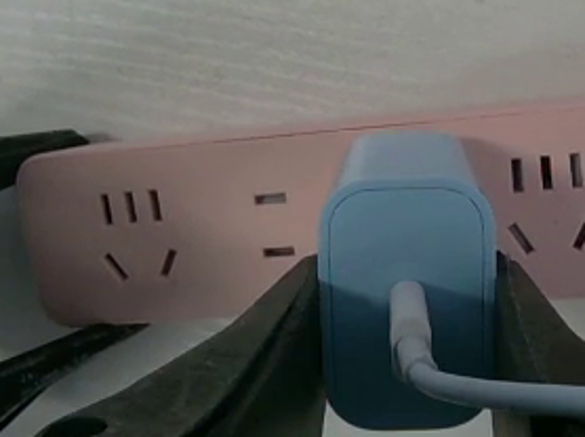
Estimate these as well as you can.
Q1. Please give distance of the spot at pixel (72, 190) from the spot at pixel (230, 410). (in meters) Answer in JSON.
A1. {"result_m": 0.131}

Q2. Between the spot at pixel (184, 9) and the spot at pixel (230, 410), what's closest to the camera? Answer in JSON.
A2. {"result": "spot at pixel (230, 410)"}

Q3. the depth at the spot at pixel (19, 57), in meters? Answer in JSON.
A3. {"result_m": 0.238}

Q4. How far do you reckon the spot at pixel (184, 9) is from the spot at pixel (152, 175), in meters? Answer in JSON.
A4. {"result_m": 0.048}

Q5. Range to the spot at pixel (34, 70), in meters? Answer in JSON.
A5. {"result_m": 0.237}

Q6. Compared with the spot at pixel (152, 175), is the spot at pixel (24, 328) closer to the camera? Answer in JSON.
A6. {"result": false}

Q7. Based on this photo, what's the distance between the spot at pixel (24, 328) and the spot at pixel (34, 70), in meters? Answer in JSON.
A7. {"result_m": 0.075}

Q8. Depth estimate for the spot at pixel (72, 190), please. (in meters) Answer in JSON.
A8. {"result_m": 0.209}

